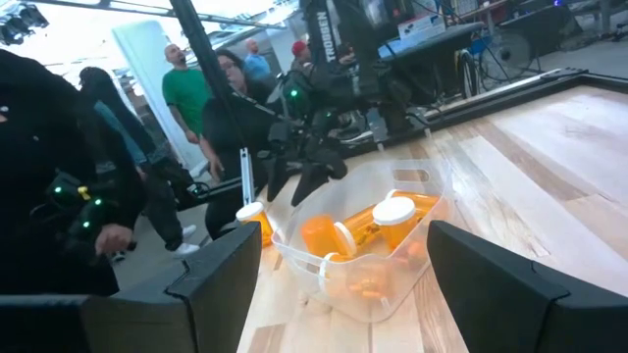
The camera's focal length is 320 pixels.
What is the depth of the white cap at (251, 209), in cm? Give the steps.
True span ≈ 4.4 cm
Endpoints: (236, 218), (261, 204)
Span in pixels = √((261 - 236)² + (218 - 204)²) = 29 px
Depth = focal length · true span / span in pixels = 320 · 4.4 / 29 = 48.6 cm
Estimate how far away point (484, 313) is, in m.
0.076
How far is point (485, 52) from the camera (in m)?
3.452
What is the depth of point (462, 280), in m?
0.085
